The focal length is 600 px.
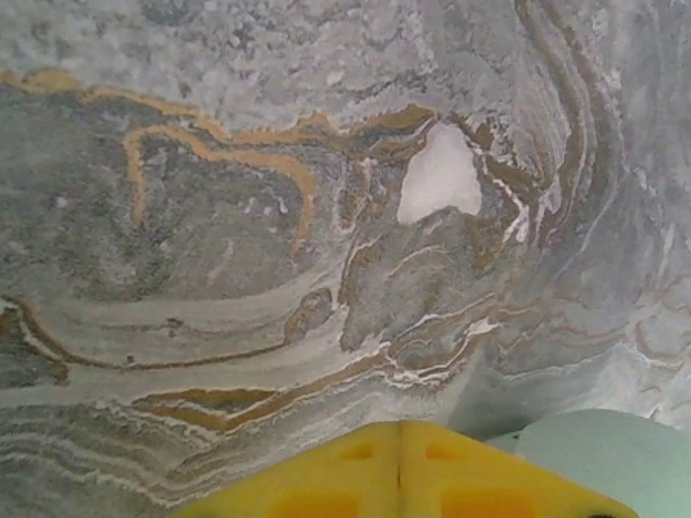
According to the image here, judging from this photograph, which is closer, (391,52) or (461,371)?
(391,52)

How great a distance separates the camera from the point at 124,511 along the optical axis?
0.284 ft

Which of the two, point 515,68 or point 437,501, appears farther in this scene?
point 515,68

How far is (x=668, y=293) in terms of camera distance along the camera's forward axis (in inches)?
7.29

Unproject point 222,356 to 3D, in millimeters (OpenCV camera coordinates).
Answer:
(-18, 14, 89)

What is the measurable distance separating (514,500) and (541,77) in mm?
81

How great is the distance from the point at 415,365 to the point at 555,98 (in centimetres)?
6.1

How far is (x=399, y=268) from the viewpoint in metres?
0.106

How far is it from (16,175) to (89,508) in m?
0.045

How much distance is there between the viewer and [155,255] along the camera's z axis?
3.07 inches

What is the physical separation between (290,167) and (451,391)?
0.065m

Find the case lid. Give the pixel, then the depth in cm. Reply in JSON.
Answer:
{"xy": [654, 486], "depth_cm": 10.8}

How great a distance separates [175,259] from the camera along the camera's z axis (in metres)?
0.080

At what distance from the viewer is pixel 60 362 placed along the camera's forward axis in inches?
2.95

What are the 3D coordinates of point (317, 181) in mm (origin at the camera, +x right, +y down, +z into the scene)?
(-4, -12, 90)

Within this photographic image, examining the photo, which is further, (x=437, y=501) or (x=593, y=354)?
(x=593, y=354)

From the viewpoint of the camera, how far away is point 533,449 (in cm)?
11.7

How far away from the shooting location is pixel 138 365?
3.20 inches
